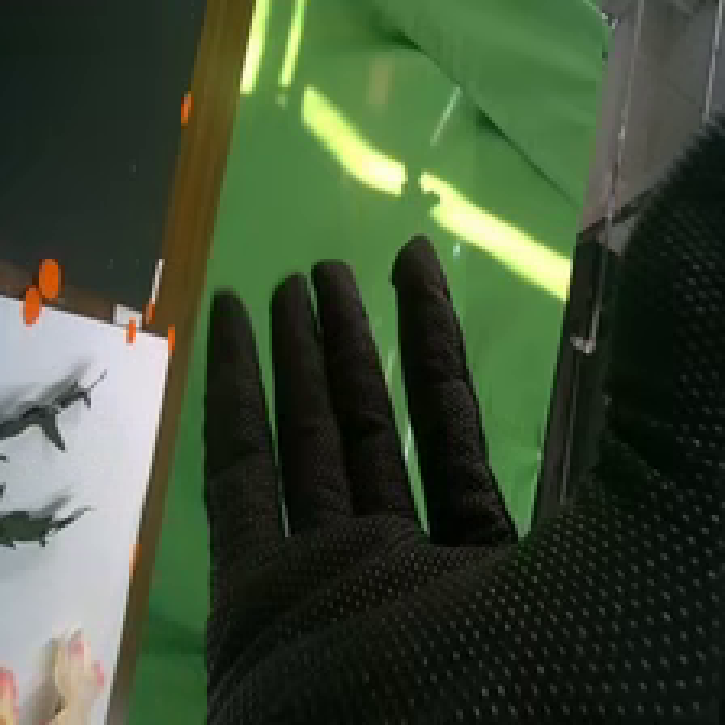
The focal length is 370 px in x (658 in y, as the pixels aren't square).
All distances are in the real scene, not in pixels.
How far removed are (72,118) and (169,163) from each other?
118mm

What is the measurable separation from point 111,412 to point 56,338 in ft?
0.27

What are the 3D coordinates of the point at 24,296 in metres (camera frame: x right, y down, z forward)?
(-0.189, -0.020, 0.200)

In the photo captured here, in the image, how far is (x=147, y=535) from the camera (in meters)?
0.40

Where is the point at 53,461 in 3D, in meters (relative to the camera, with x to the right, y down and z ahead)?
(-0.211, 0.038, 0.244)

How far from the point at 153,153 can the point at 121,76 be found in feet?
0.18

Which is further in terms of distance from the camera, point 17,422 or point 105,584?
point 105,584

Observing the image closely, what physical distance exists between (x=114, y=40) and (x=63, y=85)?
47mm

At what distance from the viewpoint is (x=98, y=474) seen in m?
0.30

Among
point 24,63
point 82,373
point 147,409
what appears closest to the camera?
point 24,63

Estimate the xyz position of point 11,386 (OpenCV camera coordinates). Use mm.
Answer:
(-196, 8, 201)

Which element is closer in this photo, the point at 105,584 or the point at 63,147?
the point at 63,147

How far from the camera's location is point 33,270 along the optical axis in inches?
8.02

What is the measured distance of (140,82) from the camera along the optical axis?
27.2 cm

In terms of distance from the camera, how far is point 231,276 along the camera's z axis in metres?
0.50

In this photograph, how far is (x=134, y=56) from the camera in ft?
0.85

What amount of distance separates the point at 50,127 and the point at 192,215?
0.20m

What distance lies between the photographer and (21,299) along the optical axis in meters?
0.20

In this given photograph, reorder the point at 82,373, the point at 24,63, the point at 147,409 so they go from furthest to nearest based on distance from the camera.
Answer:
the point at 147,409
the point at 82,373
the point at 24,63

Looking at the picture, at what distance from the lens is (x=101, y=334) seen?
0.27m

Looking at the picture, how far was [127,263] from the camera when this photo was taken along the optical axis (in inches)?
11.44

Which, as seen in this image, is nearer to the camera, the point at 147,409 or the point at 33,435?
the point at 33,435

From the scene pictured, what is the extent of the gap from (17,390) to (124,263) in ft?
0.32
